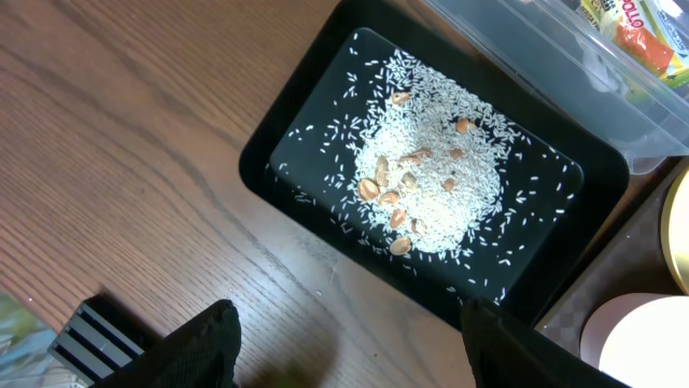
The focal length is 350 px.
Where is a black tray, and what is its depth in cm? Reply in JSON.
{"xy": [544, 268], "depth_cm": 29.9}
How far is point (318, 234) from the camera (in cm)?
31.0
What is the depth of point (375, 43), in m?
0.315
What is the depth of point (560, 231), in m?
0.305
